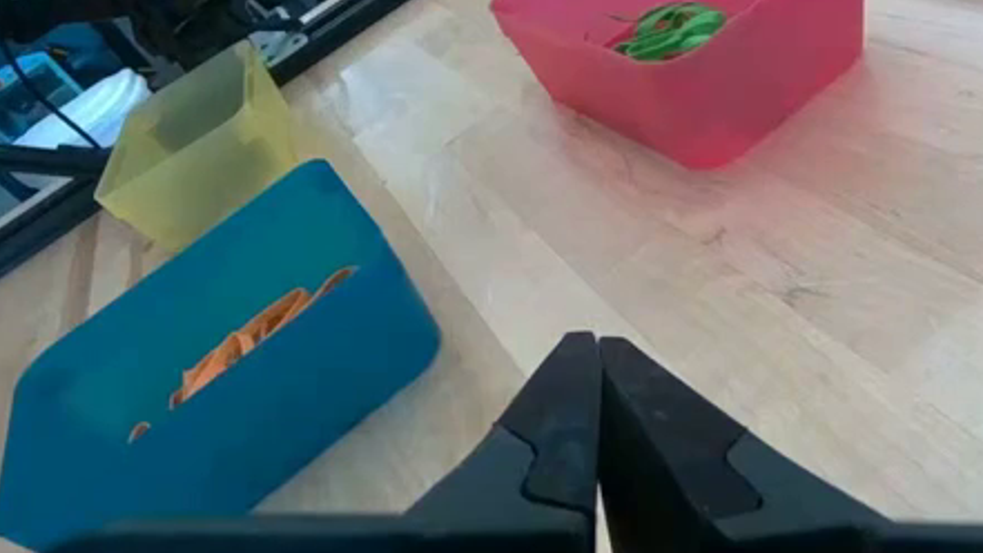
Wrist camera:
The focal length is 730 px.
Query: Would the blue basket at pixel (221, 449) go between two walls 5.4 in apart? Reply YES or NO.
Result: NO.
